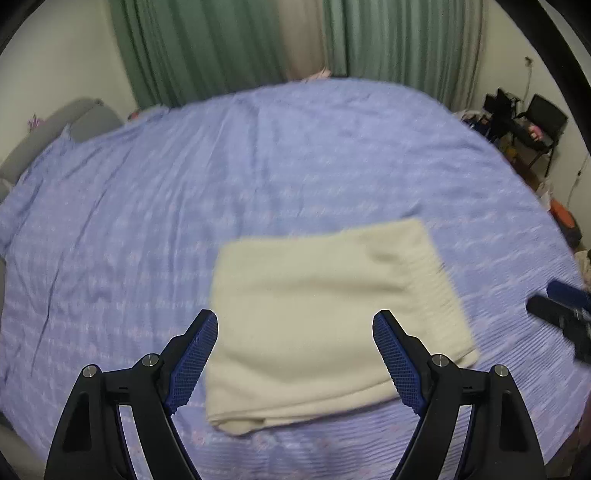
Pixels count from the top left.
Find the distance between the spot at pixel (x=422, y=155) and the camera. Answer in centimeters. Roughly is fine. 52 cm
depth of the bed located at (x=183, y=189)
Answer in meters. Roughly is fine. 0.49 m
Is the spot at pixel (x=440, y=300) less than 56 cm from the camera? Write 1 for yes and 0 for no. 1
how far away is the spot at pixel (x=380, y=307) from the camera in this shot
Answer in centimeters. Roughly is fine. 28 cm
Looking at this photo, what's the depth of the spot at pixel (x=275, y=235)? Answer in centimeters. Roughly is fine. 39 cm
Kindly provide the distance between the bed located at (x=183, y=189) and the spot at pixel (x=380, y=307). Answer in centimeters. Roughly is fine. 47 cm
